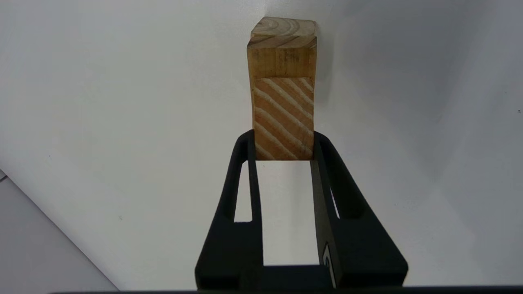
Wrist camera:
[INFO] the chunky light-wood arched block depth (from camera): 0.103m.
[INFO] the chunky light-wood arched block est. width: 0.024m.
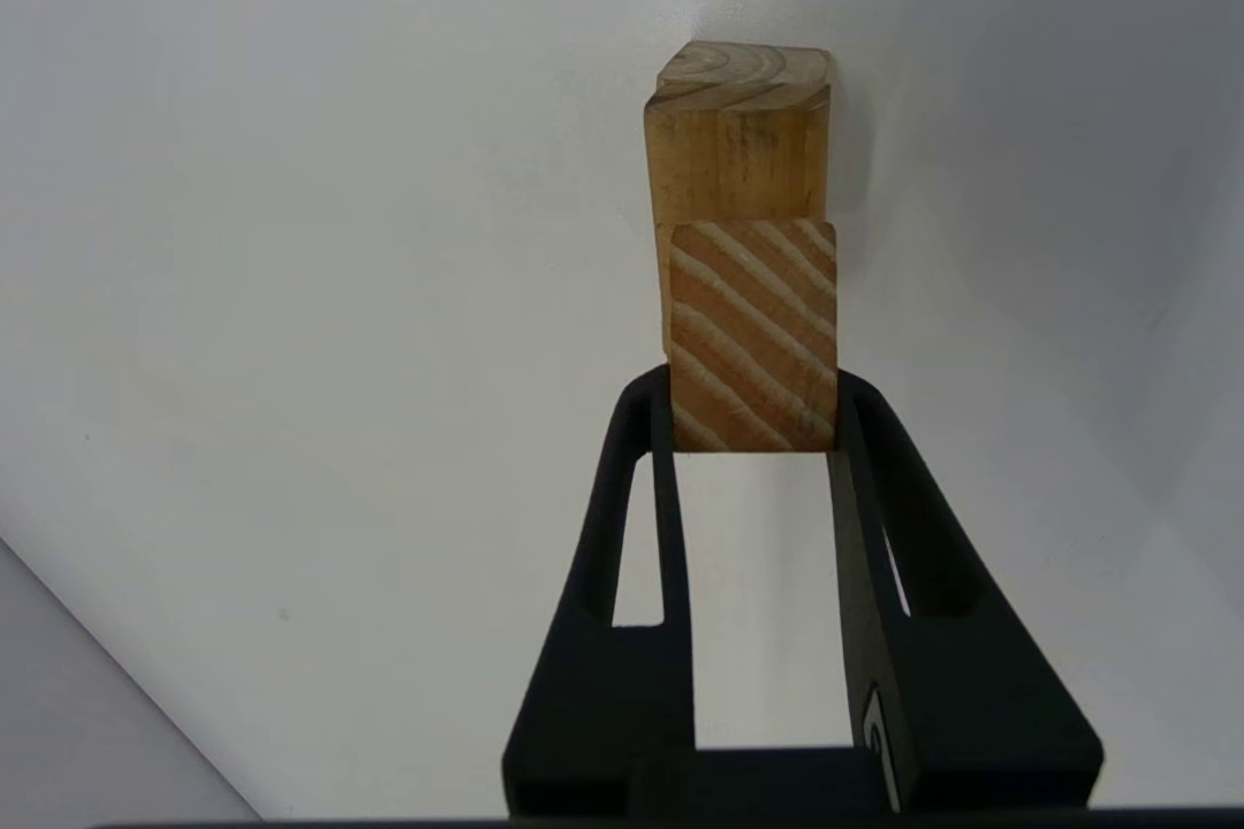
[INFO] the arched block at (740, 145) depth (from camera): 0.102m.
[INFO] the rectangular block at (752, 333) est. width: 0.024m.
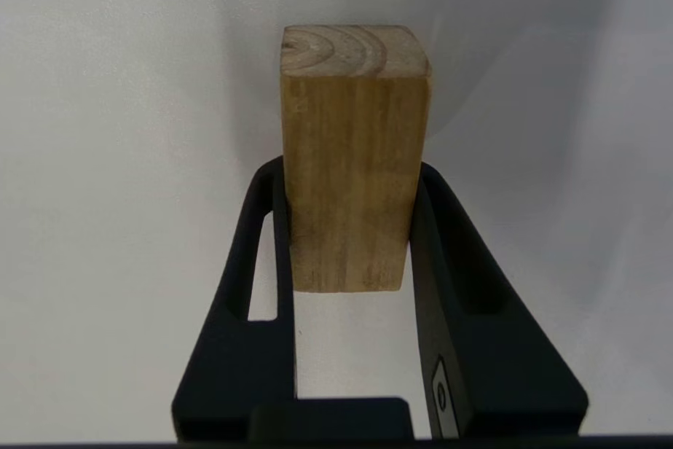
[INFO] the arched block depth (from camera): 0.095m.
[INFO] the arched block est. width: 0.028m.
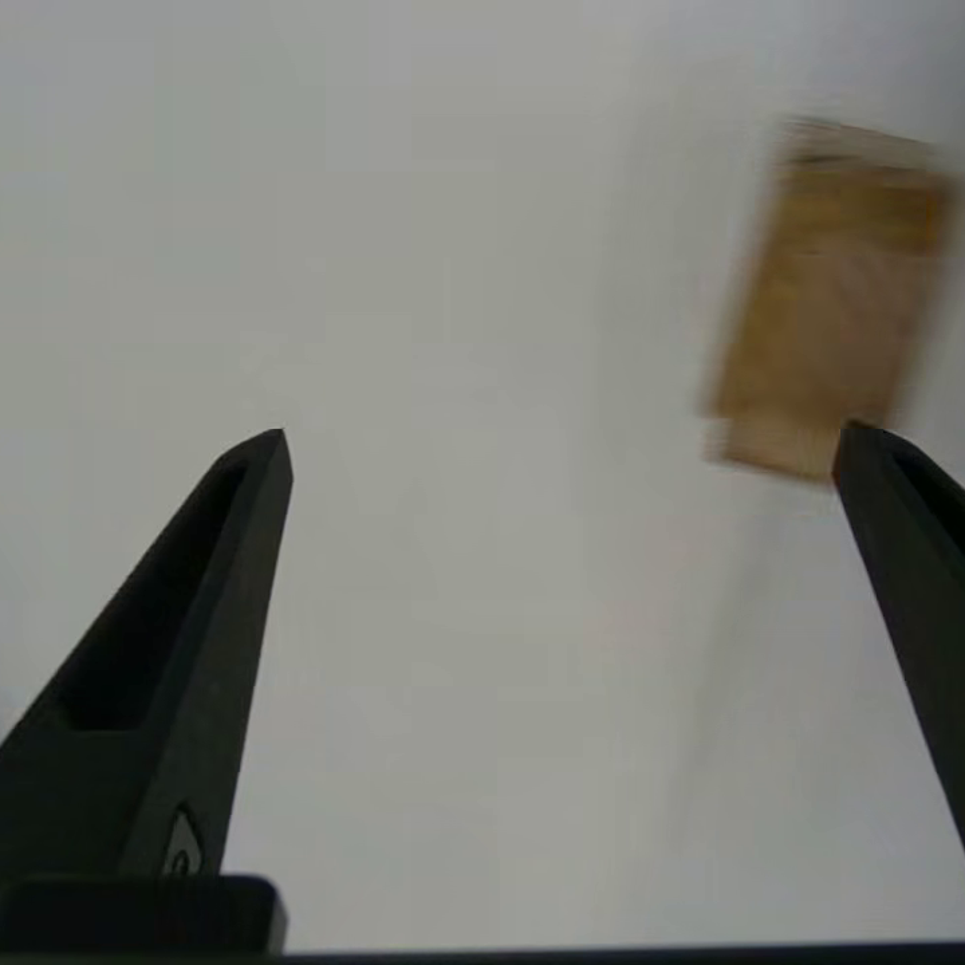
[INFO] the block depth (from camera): 0.156m.
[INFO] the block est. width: 0.034m.
